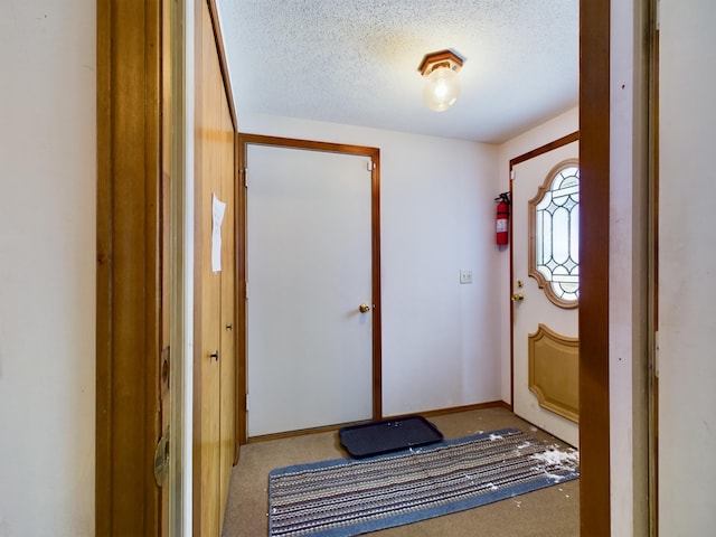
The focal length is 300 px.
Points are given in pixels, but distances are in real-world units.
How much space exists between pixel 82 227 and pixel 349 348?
2.10m

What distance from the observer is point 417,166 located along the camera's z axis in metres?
2.56

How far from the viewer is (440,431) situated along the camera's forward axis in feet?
7.62

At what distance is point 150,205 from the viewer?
42 centimetres

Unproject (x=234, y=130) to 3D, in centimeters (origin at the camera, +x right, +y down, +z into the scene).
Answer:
(-81, -91, 198)

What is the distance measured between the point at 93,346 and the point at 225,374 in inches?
49.7

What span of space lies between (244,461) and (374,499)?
2.92 ft

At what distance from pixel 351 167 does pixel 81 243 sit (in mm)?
2136

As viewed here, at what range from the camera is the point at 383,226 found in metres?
2.47

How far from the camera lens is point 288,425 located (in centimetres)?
225

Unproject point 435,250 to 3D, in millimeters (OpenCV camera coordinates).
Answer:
(677, -161, 2621)

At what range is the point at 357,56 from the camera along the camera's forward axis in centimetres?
160

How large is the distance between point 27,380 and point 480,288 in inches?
110

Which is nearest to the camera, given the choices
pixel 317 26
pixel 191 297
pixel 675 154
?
pixel 675 154

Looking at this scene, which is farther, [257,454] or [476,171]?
[476,171]

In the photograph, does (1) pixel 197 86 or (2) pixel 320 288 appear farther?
(2) pixel 320 288

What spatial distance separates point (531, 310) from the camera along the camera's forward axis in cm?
245

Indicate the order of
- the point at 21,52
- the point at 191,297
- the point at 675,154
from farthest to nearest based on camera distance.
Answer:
the point at 191,297
the point at 675,154
the point at 21,52

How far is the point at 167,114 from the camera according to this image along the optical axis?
457mm

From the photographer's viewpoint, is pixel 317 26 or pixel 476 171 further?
pixel 476 171

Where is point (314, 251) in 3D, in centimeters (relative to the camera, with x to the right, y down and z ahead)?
(-33, -13, 231)

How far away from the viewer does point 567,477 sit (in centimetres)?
181

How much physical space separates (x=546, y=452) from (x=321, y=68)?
2827 millimetres
